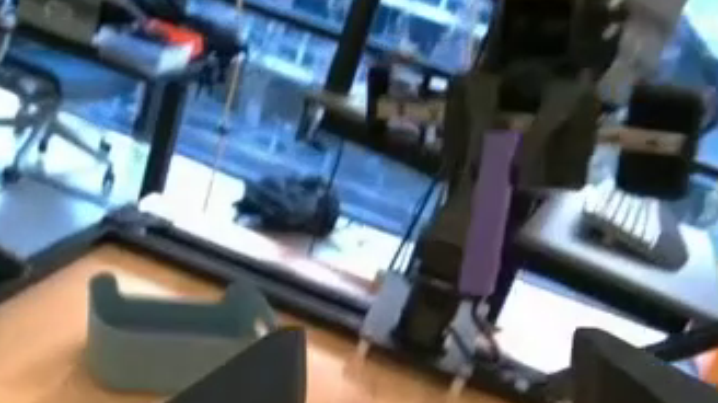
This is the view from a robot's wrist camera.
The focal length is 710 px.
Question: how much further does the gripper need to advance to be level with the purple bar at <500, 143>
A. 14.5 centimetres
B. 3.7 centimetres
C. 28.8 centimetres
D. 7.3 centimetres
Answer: C.

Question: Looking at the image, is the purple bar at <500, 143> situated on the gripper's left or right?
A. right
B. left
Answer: A.

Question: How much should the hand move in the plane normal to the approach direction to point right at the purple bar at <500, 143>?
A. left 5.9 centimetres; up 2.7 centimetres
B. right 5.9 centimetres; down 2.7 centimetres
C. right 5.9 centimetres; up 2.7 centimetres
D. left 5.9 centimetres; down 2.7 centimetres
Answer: B.

